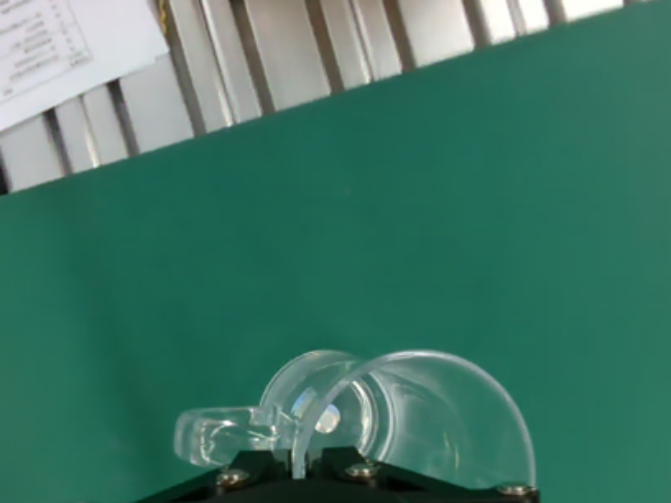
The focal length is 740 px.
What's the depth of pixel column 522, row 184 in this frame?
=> ~34.5 cm
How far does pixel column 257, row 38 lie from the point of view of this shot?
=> ~37.5 cm
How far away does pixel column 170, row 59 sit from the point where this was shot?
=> ~37.4 cm
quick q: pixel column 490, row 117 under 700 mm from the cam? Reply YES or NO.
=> YES
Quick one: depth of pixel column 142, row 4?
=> ~37.5 cm
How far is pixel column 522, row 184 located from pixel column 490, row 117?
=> ~3.4 cm
